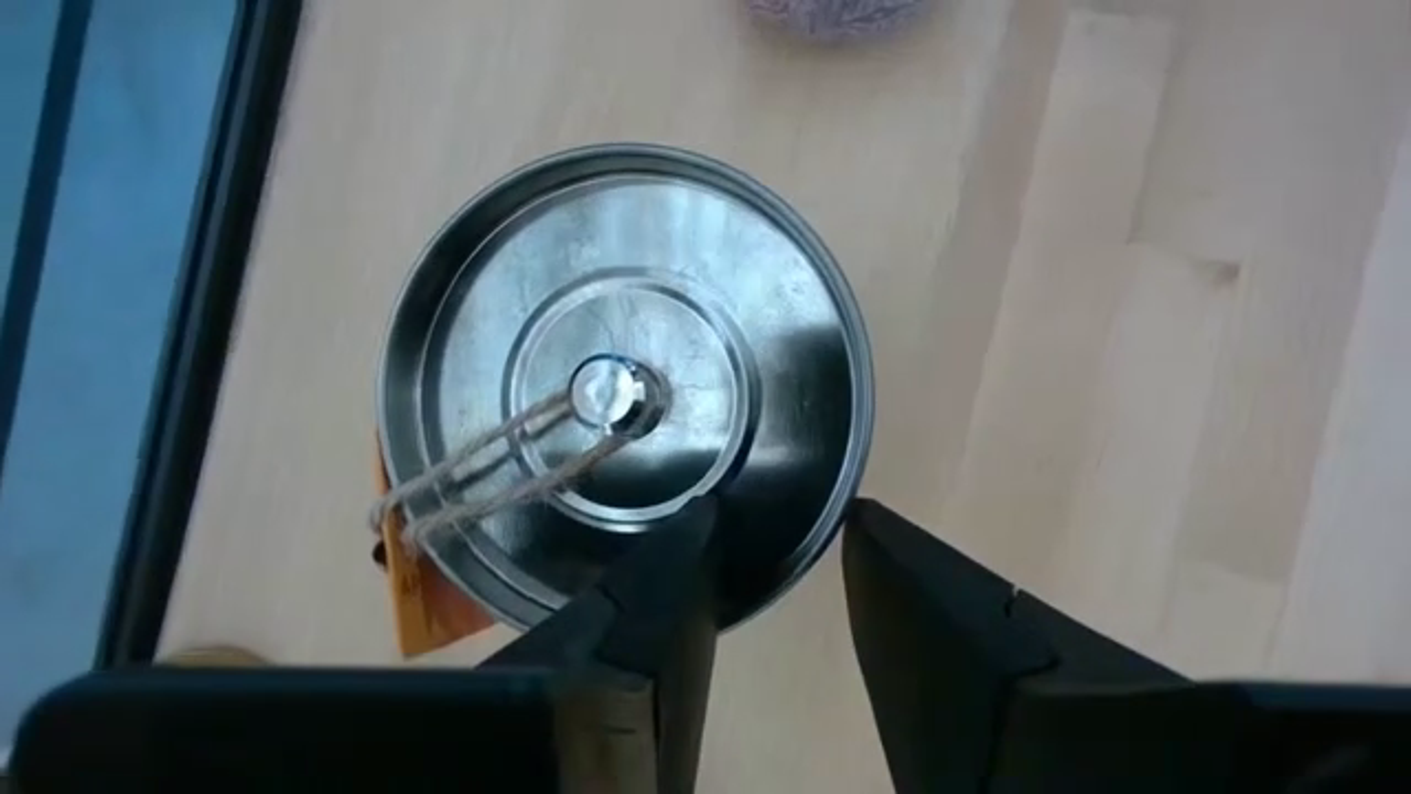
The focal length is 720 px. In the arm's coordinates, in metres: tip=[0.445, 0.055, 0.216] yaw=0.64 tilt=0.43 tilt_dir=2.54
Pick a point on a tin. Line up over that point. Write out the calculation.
Tin: at (625, 415)
Where the gripper would land: (778, 528)
Error right in the image ≈ -0.019 m
Error up in the image ≈ 0.017 m
Image right, in the arm's axes = (cos(yaw), sin(yaw)) = (cos(0.64), sin(0.64)) = (0.802, 0.597)
Image up, in the arm's axes = (-sin(yaw), cos(yaw)) = (-0.597, 0.802)
Move = error right * image right + error up * image up = -0.019 * (0.802, 0.597) + 0.017 * (-0.597, 0.802) = (-0.025, 0.002) m
Target = tip + move = (0.445, 0.055) + (-0.025, 0.002) = (0.420, 0.057) m
Length of the move = sqrt((-0.025)^2 + 0.002^2) = 0.025 m
Already lined up (within 0.02 m)? 0.025 >= 0.02, so no
